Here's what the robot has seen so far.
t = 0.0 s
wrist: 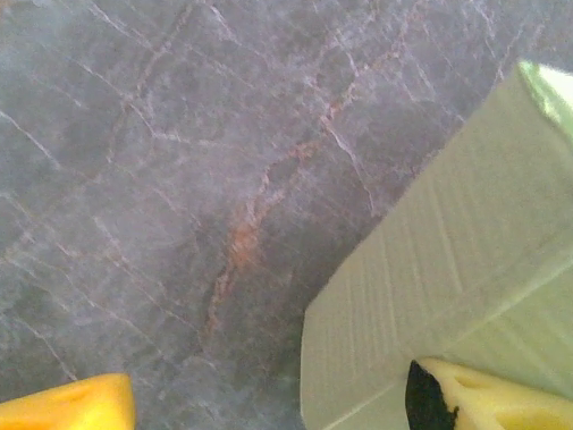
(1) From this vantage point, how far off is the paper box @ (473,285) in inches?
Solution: Around 3.3 in
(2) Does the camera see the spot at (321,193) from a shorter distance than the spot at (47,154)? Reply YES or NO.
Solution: NO
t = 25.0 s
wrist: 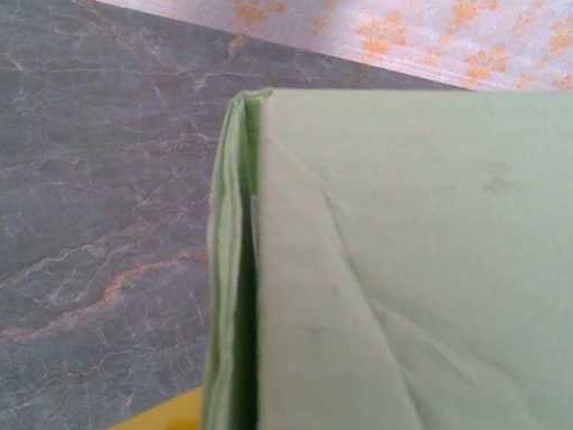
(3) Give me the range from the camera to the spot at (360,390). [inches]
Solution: Around 2.4 in
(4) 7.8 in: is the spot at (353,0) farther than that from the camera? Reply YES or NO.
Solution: YES
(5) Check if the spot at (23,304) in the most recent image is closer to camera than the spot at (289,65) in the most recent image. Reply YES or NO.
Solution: YES
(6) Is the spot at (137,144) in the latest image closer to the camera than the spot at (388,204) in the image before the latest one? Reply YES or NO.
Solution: NO
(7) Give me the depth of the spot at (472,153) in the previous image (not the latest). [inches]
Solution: Around 3.8 in
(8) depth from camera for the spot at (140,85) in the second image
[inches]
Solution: Around 13.9 in
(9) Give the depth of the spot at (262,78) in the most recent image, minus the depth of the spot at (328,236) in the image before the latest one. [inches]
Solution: 9.8 in
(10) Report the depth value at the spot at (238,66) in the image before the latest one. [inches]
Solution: Around 6.3 in
